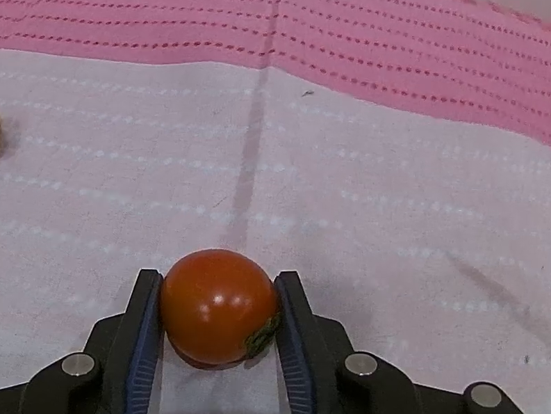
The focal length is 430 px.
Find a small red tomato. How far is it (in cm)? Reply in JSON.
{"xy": [221, 316], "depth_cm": 9.9}
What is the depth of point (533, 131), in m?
0.18
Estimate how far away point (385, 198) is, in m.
0.15
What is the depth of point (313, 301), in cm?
12.5
